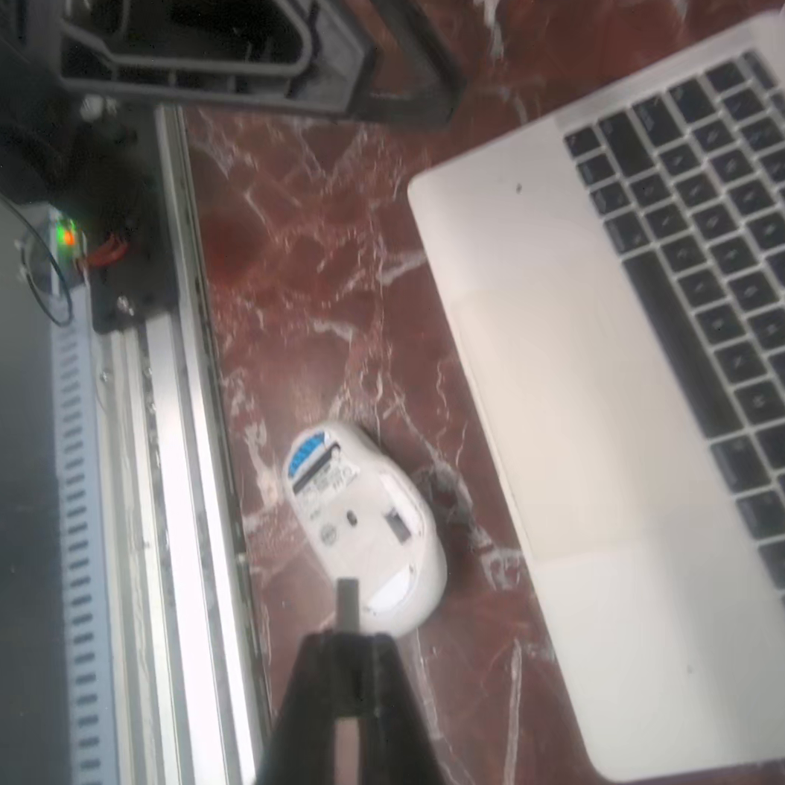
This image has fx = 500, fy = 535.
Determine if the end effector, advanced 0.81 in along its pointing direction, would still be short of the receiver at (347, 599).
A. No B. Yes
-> A. No
